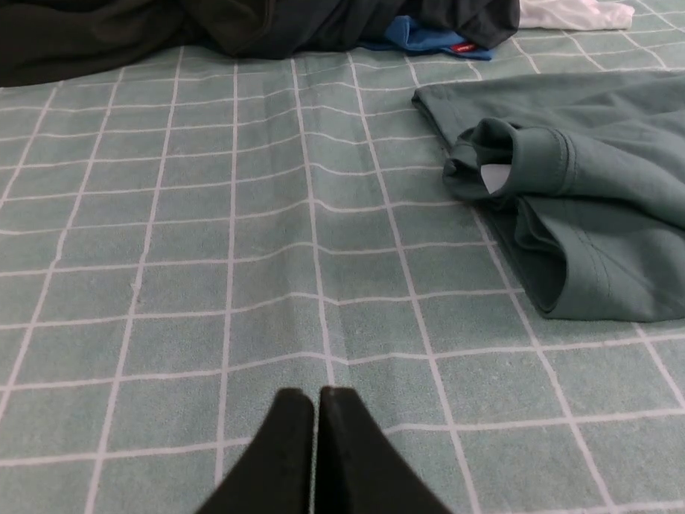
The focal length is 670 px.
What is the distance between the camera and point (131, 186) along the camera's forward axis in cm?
41.4

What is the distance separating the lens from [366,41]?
22.88 inches

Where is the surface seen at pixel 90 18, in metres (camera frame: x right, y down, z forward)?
(-0.198, -0.187, 0.522)

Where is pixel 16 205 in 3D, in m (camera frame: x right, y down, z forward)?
(-0.197, -0.031, 0.398)

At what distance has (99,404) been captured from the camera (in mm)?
280

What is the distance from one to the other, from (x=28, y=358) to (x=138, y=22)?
1.128 ft

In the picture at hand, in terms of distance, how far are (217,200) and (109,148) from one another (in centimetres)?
10.6

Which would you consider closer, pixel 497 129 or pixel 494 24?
pixel 497 129

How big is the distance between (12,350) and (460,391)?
0.204 metres

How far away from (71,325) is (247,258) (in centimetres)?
9.4

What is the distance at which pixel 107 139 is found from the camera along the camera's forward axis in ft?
1.514

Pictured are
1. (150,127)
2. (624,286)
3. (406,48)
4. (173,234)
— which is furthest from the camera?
(406,48)

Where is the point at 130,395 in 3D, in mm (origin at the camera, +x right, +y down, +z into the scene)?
(-91, 59, 282)

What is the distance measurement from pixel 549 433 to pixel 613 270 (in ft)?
0.291

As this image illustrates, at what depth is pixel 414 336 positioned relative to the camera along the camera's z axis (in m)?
0.310

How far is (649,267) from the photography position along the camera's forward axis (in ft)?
1.057

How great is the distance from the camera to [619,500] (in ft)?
0.809

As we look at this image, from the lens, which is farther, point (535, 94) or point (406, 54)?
point (406, 54)

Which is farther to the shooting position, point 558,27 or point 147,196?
point 558,27

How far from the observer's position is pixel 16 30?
1.690 ft

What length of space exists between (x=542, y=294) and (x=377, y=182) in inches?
5.10

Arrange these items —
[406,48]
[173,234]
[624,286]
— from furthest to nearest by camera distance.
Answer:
[406,48], [173,234], [624,286]

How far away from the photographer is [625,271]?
318 mm
